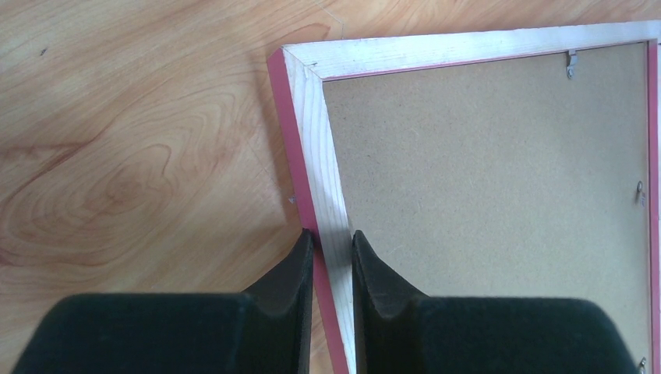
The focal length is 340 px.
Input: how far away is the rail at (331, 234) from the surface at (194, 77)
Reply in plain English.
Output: They're about 8.3 centimetres apart.
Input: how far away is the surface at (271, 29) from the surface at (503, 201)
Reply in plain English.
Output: They're about 16.5 centimetres apart.
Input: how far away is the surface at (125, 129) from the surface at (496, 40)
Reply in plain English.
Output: They're about 18.7 centimetres apart.
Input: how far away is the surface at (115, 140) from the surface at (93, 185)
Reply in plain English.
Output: They're about 1.7 centimetres apart.
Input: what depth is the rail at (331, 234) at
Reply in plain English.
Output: That's 14.5 centimetres.
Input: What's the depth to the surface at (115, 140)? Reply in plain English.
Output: Depth: 11.9 centimetres.
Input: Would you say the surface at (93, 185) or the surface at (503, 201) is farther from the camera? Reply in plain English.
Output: The surface at (503, 201) lies farther out.
